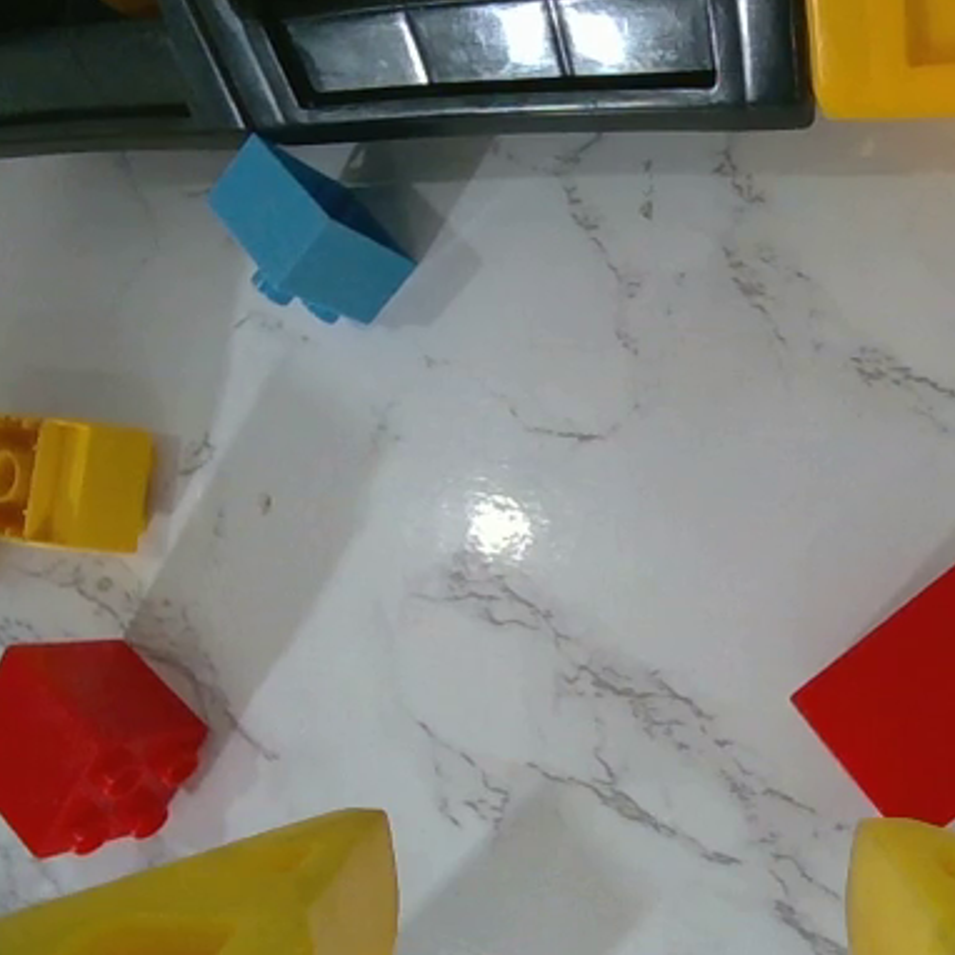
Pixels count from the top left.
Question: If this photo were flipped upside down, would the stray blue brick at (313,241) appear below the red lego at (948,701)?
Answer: yes

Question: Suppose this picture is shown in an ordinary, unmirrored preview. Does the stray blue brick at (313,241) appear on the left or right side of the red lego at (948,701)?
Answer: left

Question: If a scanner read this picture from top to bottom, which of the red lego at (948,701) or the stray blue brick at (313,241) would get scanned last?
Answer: the red lego

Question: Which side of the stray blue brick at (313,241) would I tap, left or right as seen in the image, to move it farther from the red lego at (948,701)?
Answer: right

